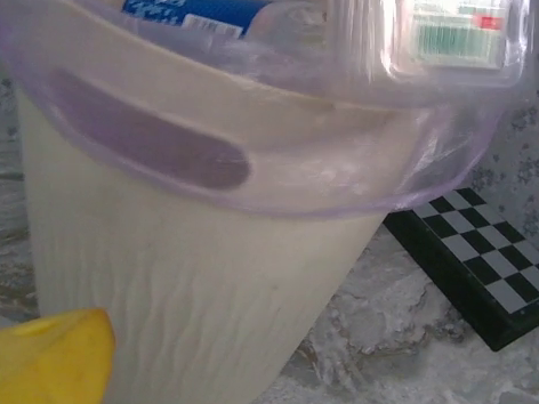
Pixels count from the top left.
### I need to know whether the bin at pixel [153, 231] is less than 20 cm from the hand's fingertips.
yes

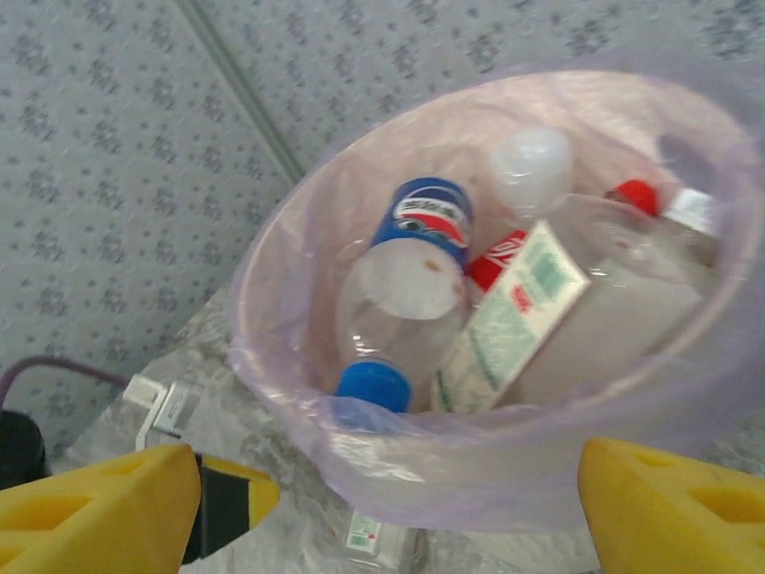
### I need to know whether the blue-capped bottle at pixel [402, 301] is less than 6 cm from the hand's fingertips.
no

